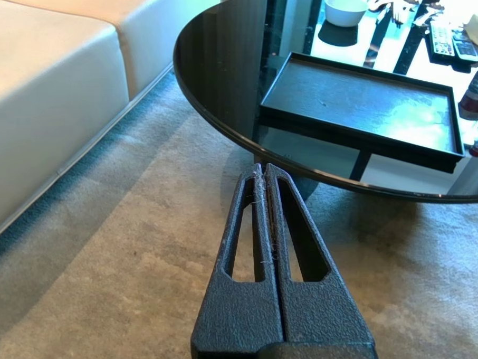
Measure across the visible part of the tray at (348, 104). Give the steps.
Physical span ≈ 36.7 cm
Edges: (271, 85), (459, 132)
Apparent span = √((459 - 271)² + (132 - 85)²) = 194 px
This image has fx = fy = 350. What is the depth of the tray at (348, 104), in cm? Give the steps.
Depth = focal length · physical span / apparent span = 350 · 36.7 / 194 = 66.2 cm
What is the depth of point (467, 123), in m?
0.674
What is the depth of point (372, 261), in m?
0.965
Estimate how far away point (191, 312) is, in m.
0.851
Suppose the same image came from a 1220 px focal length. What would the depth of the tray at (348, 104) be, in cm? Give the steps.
Depth = focal length · physical span / apparent span = 1220 · 36.7 / 194 = 230.8 cm
